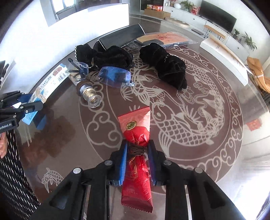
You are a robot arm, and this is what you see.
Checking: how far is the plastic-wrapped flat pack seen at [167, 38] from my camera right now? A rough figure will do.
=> 22 cm.
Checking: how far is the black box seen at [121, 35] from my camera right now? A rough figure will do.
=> 15 cm.
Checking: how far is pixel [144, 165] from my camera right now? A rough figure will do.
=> 10 cm.
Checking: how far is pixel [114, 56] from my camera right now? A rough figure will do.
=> 14 cm.
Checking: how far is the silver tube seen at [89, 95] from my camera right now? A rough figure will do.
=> 13 cm.
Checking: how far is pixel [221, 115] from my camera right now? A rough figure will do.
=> 15 cm.
